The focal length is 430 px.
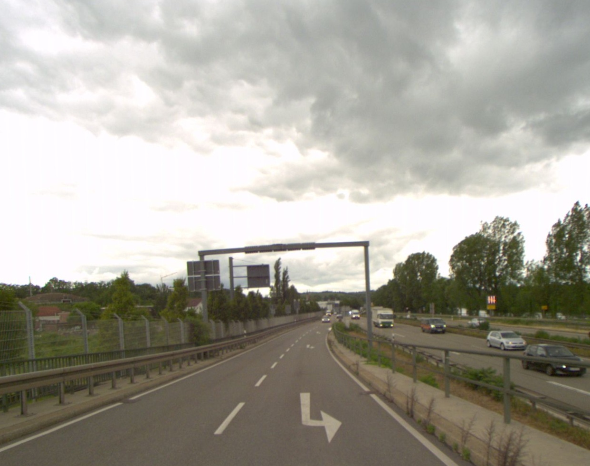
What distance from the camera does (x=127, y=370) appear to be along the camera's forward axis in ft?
39.8

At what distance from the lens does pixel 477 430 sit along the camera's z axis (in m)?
5.76

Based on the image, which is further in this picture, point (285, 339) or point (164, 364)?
point (285, 339)

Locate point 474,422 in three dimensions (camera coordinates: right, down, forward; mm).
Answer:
(2864, 2964, 6401)

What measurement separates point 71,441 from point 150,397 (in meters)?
4.70

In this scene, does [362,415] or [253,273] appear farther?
[253,273]

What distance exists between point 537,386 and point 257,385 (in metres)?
13.7

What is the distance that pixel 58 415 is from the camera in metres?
8.20

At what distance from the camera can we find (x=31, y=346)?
9.57m

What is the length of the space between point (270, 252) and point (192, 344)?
9.72 m

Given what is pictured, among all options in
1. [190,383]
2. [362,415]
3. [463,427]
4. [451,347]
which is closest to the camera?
[463,427]

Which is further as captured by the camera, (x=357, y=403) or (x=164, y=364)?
(x=164, y=364)

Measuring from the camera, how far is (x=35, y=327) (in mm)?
9869

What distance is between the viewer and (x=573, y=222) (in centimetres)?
7327

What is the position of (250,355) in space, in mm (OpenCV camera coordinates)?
(-2973, 7963, 27519)

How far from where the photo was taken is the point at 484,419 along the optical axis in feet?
21.6

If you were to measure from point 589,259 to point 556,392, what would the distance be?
62.8m

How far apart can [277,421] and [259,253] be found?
22.3 metres

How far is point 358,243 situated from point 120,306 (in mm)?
16597

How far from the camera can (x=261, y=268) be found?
152 ft

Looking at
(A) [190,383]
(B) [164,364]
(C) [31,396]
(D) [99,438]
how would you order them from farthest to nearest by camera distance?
(B) [164,364] > (A) [190,383] > (C) [31,396] > (D) [99,438]

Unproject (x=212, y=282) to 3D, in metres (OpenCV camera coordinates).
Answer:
(-5.72, 3.41, 29.75)

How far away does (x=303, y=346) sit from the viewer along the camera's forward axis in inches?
1342
